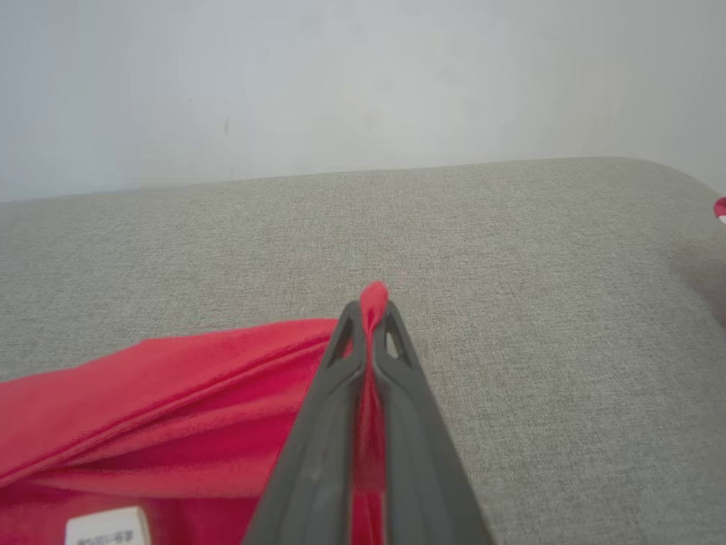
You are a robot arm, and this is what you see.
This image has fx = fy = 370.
What is the distance between the camera and the point at (310,63)? A rough figure will do.
=> 45 cm
How far back from the lens is the point at (500,64)? A rough figure will do.
=> 45 cm
the point at (29,89) vs the point at (465,394), which is further away
=> The point at (29,89)
From the camera, how far is the point at (84,77)? A rough figure will do.
=> 45 cm
